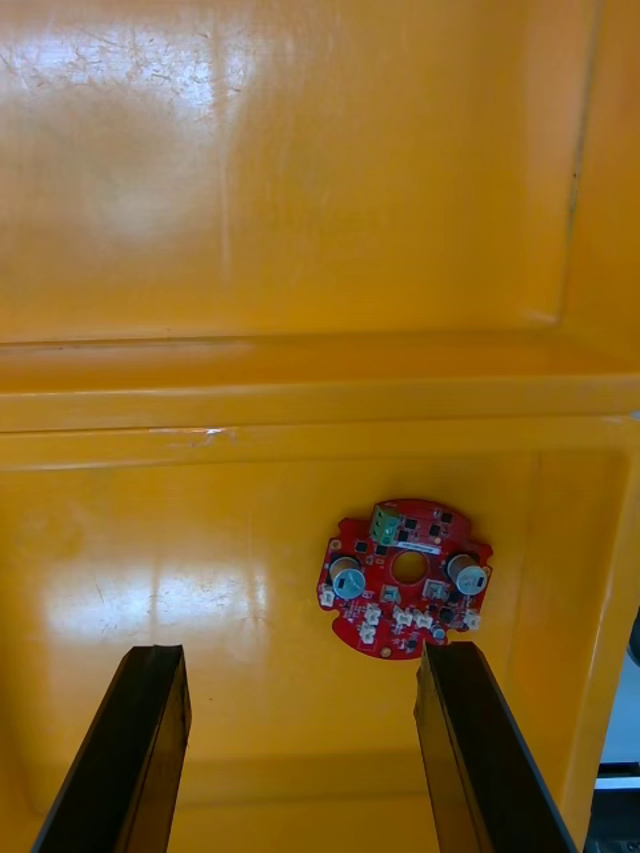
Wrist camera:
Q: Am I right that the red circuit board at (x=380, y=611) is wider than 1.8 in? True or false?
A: true
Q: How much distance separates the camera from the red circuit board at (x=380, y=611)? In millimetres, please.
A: The red circuit board at (x=380, y=611) has a depth from the camera of 277 mm.
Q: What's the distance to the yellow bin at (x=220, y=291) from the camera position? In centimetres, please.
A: From the lens, the yellow bin at (x=220, y=291) is about 23.4 cm away.
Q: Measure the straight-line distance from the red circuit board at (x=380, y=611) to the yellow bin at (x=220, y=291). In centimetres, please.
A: The distance of the red circuit board at (x=380, y=611) from the yellow bin at (x=220, y=291) is about 18.3 cm.
